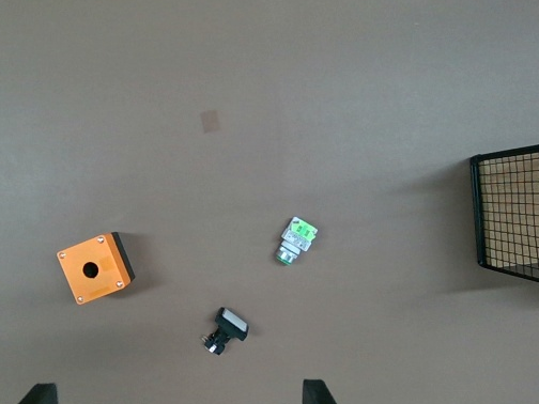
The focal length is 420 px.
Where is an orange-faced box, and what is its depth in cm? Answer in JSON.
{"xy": [96, 267], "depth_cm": 55.7}
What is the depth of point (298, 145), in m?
0.58
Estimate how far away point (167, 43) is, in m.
0.58
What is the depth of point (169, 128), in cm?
59.0
